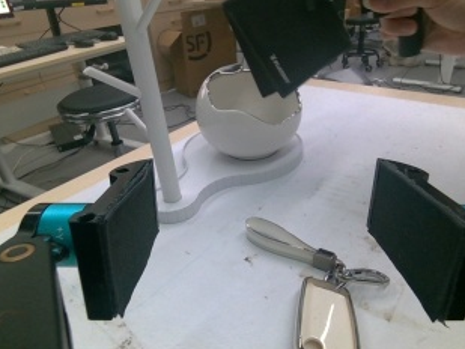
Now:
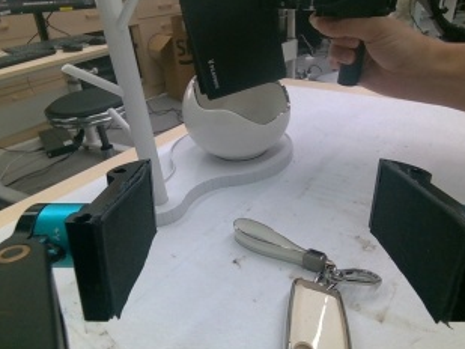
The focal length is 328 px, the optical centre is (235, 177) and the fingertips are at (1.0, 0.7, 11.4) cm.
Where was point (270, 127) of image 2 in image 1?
[281, 127]
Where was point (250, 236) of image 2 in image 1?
[261, 235]
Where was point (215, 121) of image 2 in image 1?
[228, 120]
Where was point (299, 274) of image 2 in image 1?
[309, 272]
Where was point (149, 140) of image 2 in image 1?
[165, 139]
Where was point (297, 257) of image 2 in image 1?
[307, 257]
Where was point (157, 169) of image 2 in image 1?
[170, 167]
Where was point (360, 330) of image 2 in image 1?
[368, 328]
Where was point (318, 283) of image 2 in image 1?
[327, 282]
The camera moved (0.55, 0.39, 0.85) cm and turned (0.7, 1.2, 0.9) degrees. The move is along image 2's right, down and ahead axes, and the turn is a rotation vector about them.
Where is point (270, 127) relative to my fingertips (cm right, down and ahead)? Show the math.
Match in image 1: (281, 127)
Lens distortion: small
With the camera's turn undone = (281, 127) rotated by (-0.7, -1.2, -0.9) degrees = (273, 131)
Shift in y = 131 - 127 = 4 px, too small to triangulate
Estimated depth: about 36.9 cm
Right of the camera = (x - centre x) * depth / focal length = (270 - 235) * 36.9 / 328 = 3.9 cm
Down from the camera = (y - centre y) * depth / focal length = (127 - 177) * 36.9 / 328 = -5.6 cm
From the fingertips = (right, down, depth) - fingertips = (3.9, -5.6, 36.9) - (1.0, 0.7, 11.4) = (2.9, -6.3, 25.5) cm
If I closed now, would that point be between the fingertips? no
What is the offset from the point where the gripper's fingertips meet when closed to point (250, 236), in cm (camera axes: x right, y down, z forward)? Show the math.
Match in image 1: (261, 235)
Lens distortion: small
With the camera's turn undone = (261, 235) rotated by (-0.7, -1.2, -0.9) degrees = (255, 239)
Shift in x = 255 - 250 = 5 px, too small to triangulate
Estimated depth: about 28.8 cm
Right of the camera = (x - centre x) * depth / focal length = (250 - 235) * 28.8 / 328 = 1.3 cm
Down from the camera = (y - centre y) * depth / focal length = (236 - 177) * 28.8 / 328 = 5.2 cm
From the fingertips = (right, down, depth) - fingertips = (1.3, 5.2, 28.8) - (1.0, 0.7, 11.4) = (0.3, 4.5, 17.4) cm
If I closed now, would that point be between the fingertips? no
